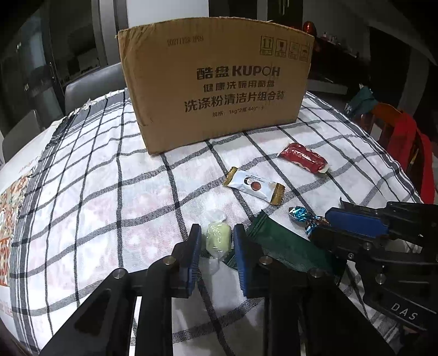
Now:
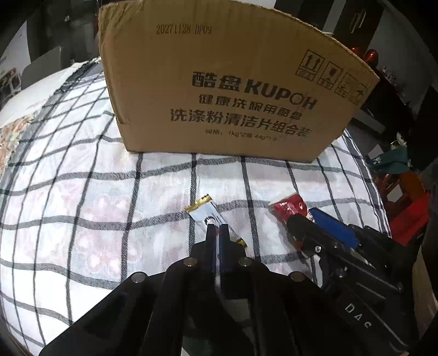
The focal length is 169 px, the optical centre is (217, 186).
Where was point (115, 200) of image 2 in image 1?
[154, 192]
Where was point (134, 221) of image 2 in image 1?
[181, 199]
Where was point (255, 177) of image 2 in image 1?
[260, 141]
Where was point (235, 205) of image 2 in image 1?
[257, 161]
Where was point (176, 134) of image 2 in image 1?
[191, 123]
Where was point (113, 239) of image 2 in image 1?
[166, 222]
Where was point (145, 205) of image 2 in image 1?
[185, 185]
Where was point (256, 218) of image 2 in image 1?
[276, 165]
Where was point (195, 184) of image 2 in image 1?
[219, 158]
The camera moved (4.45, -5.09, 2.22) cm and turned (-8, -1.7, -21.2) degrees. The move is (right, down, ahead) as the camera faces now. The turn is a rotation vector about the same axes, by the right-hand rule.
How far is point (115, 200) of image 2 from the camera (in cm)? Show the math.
In image 1: (154, 192)
Lens distortion: too large to triangulate
Estimated depth: about 13.6 cm
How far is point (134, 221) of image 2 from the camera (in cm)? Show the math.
In image 1: (181, 199)
Lens distortion: too large to triangulate
Estimated depth: about 13.1 cm
